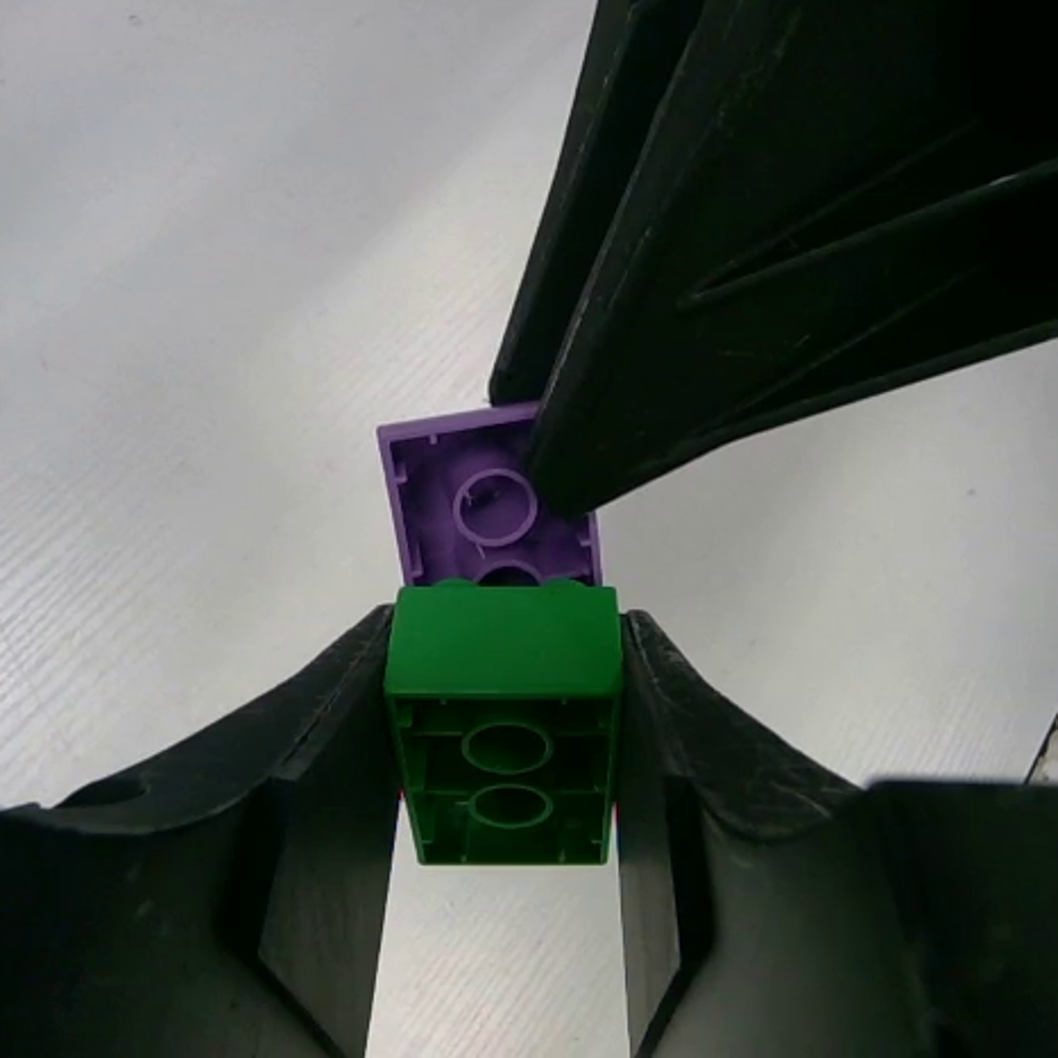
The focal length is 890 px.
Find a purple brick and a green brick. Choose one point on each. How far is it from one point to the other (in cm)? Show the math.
Purple brick: pixel (470, 519), depth ≈ 13.3 cm
Green brick: pixel (506, 673), depth ≈ 11.5 cm
Difference across the image ≈ 2.1 cm
Depth difference = 13.3 − 11.5 = 1.8 cm
Distance = √(difference across the image² + depth difference²) = √(2.1² + 1.8²) = 2.8 cm
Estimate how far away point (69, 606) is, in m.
0.283
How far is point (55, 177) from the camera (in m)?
0.305
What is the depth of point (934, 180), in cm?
10.7
